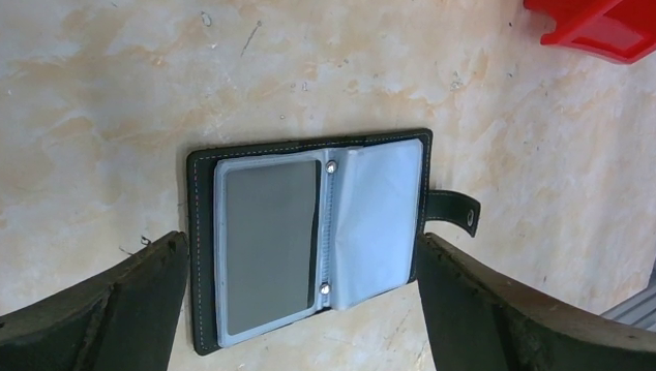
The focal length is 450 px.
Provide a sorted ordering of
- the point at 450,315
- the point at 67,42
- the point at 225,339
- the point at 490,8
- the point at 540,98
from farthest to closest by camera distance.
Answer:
1. the point at 540,98
2. the point at 490,8
3. the point at 225,339
4. the point at 67,42
5. the point at 450,315

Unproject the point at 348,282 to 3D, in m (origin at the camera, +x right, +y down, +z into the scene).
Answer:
(0.011, 0.057, 0.262)

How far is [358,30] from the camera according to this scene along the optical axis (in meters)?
0.23

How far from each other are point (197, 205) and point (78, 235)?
4.9 cm

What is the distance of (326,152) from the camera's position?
23.1 centimetres

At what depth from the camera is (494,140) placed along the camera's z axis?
0.33 m

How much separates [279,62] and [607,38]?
0.776 ft

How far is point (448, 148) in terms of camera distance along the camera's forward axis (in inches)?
11.82

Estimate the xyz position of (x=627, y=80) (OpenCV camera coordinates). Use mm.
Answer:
(278, -98, 430)

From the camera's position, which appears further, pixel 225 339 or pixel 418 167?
pixel 418 167

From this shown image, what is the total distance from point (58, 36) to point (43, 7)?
0.40 inches

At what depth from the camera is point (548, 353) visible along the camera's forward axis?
0.234ft

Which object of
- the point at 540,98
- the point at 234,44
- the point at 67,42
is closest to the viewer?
the point at 67,42

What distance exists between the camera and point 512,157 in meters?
0.35

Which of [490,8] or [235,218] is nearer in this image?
[235,218]

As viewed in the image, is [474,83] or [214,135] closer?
[214,135]

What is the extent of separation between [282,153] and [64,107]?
0.10 metres

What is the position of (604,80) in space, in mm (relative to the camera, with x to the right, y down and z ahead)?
(242, -93, 405)

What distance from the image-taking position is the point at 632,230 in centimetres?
53.9

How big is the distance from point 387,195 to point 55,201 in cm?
17.0

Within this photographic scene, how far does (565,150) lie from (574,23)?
0.507ft

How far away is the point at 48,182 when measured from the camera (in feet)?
0.54

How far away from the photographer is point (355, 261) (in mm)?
262
